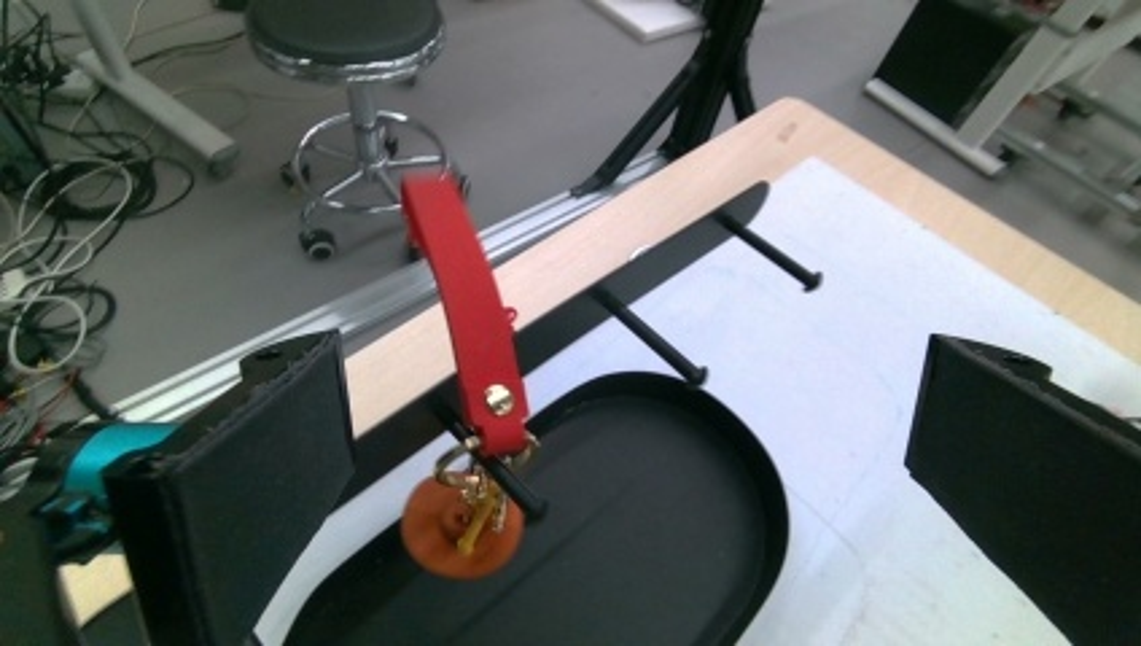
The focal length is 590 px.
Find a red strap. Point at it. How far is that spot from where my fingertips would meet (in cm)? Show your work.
Where the fingertips would meet: at (620, 361), depth ≈ 11.4 cm
Red strap: at (437, 216), depth ≈ 18.0 cm
Forward = object depth - fingertip depth = 18.0 - 11.4 = 6.6 cm
Right of the fingertips ≈ -5.1 cm
Down from the fingertips ≈ -4.0 cm
Total distance = √(forward² + right² + down²) = √(6.6² + (-5.1)² + (-4.0)²) = 9.3 cm
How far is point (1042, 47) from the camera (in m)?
1.587
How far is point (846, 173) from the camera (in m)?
0.605
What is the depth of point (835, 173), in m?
0.571
